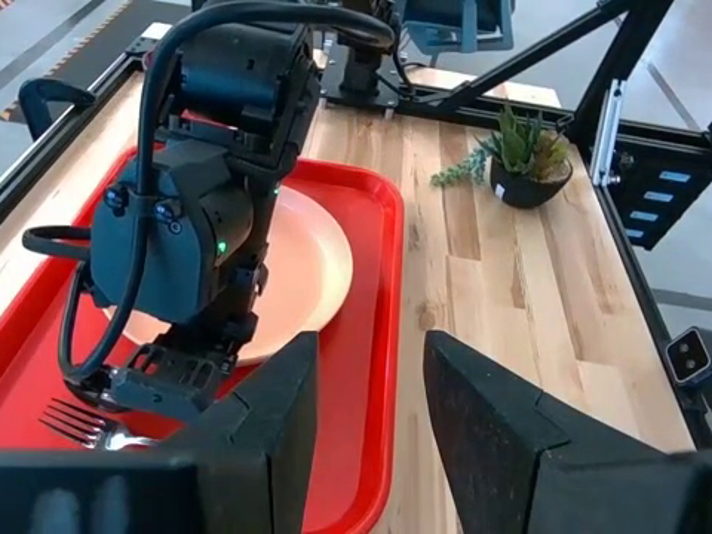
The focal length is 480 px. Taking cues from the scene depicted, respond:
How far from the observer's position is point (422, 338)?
488 mm

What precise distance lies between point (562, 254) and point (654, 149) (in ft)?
1.071

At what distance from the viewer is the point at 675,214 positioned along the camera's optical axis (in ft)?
2.754

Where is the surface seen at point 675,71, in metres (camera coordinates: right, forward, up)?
(1.864, 2.878, 1.140)

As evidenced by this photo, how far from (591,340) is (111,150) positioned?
24.51 inches

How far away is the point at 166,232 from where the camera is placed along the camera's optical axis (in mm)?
211

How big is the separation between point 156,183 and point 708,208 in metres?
2.635

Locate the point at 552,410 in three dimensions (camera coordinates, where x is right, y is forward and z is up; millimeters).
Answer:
(28, 70, -21)

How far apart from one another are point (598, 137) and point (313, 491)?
2.104 feet

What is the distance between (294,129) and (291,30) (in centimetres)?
5.0

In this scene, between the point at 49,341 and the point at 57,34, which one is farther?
the point at 57,34

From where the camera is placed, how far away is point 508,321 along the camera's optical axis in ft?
1.704

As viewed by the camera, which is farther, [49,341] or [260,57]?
[49,341]

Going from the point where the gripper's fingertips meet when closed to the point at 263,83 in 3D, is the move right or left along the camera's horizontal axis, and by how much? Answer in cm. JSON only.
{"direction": "left", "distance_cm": 5.1}

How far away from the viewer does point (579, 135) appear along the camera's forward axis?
76.0 cm

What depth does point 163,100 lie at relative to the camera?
245 millimetres

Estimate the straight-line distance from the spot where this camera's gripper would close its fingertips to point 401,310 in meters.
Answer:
0.402

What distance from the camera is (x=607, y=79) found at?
2.324 feet

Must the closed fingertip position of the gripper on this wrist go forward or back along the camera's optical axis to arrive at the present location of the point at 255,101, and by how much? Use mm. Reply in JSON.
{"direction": "forward", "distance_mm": 131}

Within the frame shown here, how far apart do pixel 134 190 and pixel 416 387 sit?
12.69 inches

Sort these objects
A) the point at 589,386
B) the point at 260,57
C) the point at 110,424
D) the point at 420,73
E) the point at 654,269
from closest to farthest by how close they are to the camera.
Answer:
the point at 260,57 < the point at 110,424 < the point at 589,386 < the point at 420,73 < the point at 654,269

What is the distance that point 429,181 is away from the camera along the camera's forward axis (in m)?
0.667

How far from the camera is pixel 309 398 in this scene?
84mm

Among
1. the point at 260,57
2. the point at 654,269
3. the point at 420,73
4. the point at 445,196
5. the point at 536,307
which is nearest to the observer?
the point at 260,57

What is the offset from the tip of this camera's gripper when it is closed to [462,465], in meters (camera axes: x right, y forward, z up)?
(0.014, -0.025, -0.015)

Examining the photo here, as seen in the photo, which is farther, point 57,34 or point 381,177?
point 57,34

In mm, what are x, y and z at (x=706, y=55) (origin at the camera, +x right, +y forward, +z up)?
(2209, 3118, 1334)
